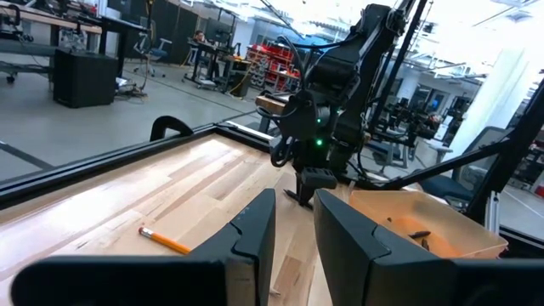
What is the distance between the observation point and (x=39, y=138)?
2.04 metres

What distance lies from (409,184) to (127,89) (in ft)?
12.17

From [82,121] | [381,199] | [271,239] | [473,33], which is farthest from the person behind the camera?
[473,33]

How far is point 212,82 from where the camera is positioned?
4.80 m

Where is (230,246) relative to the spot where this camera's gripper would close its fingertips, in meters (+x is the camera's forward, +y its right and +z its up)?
(-0.046, -0.020, -0.002)

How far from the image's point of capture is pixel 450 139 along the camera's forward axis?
396.6 cm

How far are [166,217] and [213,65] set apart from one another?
4781mm

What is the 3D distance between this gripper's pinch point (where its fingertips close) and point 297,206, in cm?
43.7

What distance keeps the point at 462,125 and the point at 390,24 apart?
13.868 ft

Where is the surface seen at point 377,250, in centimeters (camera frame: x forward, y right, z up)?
(6.2, 2.3, -2.1)

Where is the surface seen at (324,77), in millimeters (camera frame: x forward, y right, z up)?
(456, 83, 129)

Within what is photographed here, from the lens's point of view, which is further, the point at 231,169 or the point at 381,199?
the point at 231,169

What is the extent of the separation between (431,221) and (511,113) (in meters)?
4.10

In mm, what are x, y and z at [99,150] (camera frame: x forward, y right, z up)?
(2125, -1356, 38)

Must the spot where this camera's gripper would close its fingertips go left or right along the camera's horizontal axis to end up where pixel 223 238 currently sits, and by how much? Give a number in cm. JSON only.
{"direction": "left", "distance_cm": 2.2}

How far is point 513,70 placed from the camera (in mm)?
3557

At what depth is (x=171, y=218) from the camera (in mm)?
390

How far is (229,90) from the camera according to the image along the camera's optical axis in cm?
484.9

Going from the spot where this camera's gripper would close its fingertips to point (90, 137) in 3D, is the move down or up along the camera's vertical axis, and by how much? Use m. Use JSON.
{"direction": "up", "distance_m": 0.174}

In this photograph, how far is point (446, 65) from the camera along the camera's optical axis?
164.79 inches

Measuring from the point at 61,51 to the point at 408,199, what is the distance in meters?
3.31

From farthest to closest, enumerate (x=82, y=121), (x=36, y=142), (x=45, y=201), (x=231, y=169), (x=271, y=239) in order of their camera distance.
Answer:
(x=82, y=121)
(x=36, y=142)
(x=231, y=169)
(x=45, y=201)
(x=271, y=239)

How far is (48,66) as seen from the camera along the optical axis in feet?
9.33

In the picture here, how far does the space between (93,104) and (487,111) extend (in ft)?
16.15

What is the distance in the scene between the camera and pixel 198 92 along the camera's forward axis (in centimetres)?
453.1

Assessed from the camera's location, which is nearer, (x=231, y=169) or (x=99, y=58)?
(x=231, y=169)

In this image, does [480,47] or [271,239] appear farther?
[480,47]
